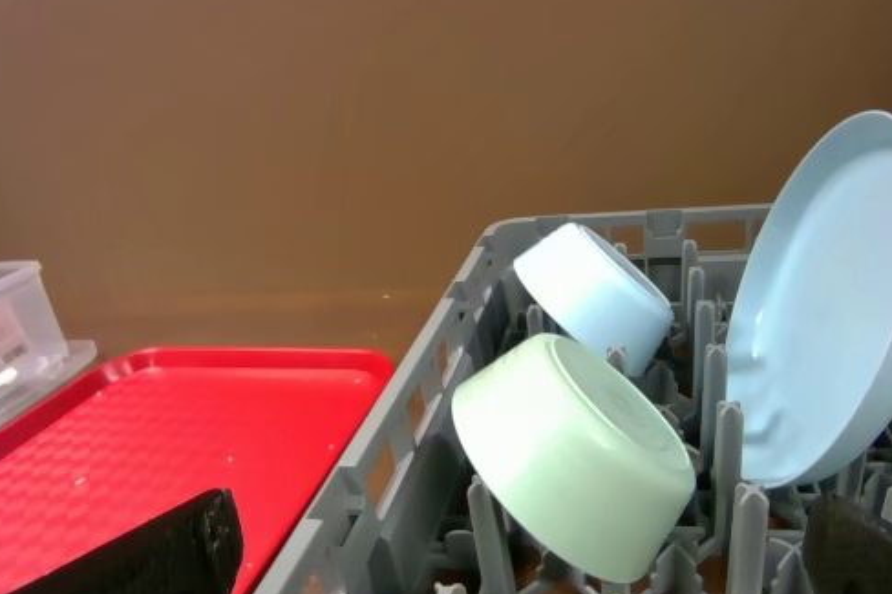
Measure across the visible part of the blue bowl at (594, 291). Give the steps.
True size ≈ 10.2 cm
Edge pixels: (542, 240), (653, 351)
Size in pixels = √((653 - 542)² + (351 - 240)²) = 157 px
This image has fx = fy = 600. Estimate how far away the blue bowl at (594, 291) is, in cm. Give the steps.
Depth = focal length × true size / size in pixels = 600 × 10.2 / 157 = 39.0 cm
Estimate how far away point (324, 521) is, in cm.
22.9
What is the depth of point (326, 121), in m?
0.599
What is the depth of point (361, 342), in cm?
56.1
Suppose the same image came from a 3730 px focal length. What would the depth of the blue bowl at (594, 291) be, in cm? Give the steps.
Depth = focal length × true size / size in pixels = 3730 × 10.2 / 157 = 242.3 cm
